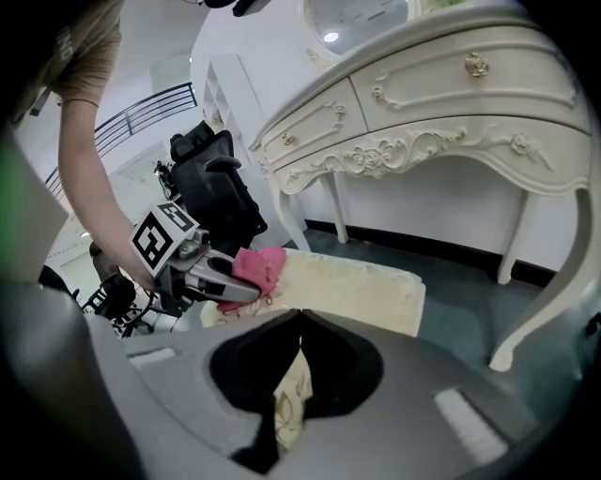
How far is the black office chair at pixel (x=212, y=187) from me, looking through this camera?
Roughly 81.2 cm.
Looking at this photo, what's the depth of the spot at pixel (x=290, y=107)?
Roughly 28.1 cm from the viewpoint.
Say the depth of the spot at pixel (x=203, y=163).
About 78.0 cm from the camera.
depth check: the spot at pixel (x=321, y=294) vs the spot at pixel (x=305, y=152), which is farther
Looks like the spot at pixel (x=305, y=152).
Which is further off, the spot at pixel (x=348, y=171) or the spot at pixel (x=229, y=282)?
The spot at pixel (x=348, y=171) is further.
